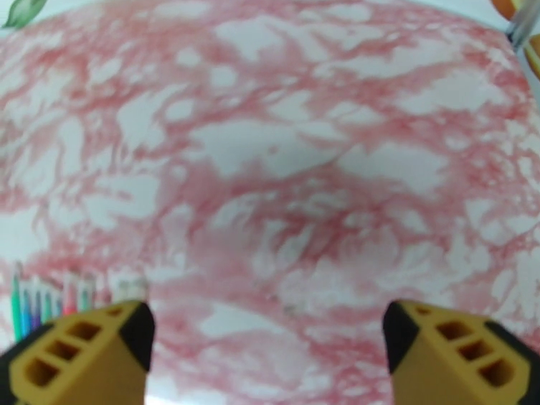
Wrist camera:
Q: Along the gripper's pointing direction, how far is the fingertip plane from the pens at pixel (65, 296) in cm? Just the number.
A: 8.2
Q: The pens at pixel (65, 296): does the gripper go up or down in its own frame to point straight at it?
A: down
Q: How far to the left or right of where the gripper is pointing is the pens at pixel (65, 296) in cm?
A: left 19.8
